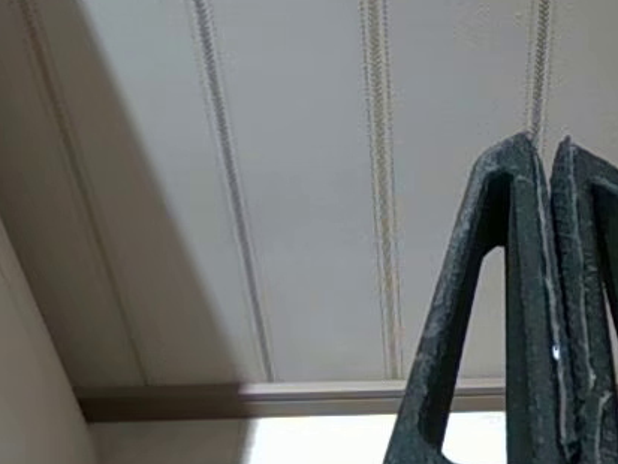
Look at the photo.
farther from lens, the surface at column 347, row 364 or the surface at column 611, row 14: surface at column 347, row 364
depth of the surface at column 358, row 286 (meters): 0.851
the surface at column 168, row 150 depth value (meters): 0.781
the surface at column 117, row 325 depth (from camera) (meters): 0.942
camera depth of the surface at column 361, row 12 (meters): 0.663
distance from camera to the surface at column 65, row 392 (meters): 0.926
